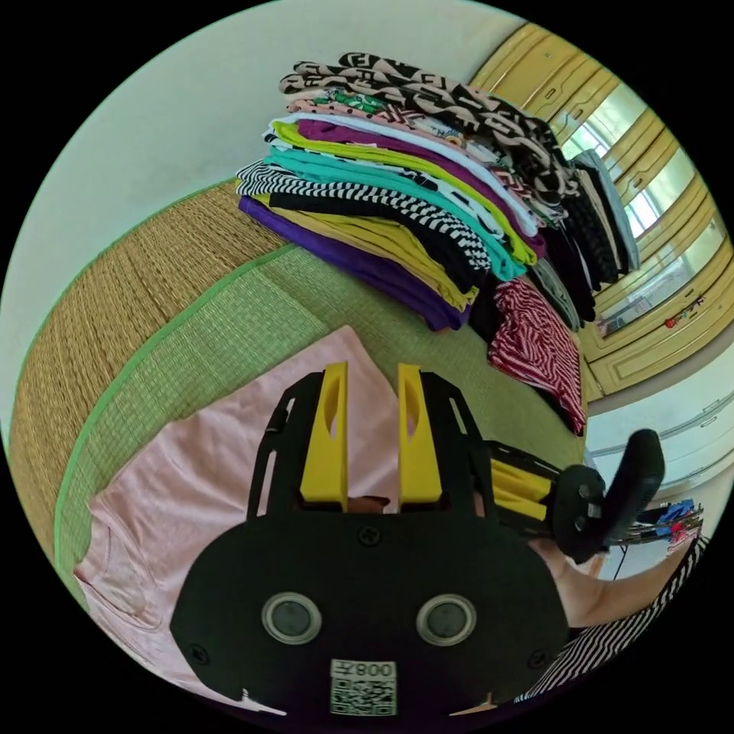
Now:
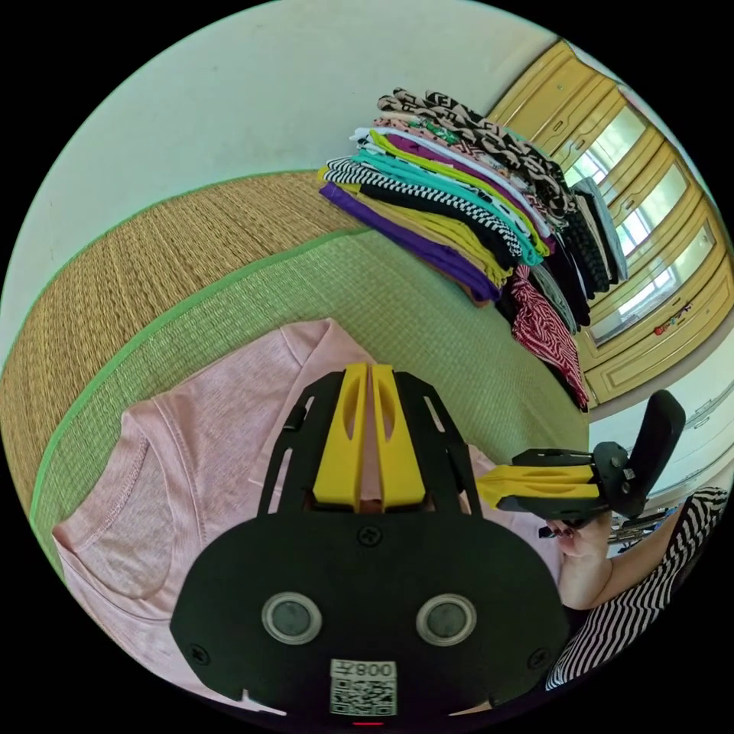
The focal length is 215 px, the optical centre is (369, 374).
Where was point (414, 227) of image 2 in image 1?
[340, 237]
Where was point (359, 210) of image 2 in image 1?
[277, 225]
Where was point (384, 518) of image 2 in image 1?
on the gripper
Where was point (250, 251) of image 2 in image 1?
[149, 321]
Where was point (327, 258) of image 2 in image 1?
[223, 311]
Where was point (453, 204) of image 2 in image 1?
[382, 201]
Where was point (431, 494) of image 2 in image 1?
on the gripper
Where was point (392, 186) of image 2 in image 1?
[302, 189]
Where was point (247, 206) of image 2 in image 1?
[156, 252]
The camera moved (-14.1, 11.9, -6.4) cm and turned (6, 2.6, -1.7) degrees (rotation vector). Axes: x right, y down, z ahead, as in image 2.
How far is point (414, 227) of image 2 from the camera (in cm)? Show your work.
Match in image 1: (340, 237)
Lens distortion: too large to triangulate
Depth by eye ≈ 36.5 cm
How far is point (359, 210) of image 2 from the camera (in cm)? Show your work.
Match in image 1: (277, 225)
Lens distortion: too large to triangulate
Depth by eye ≈ 36.9 cm
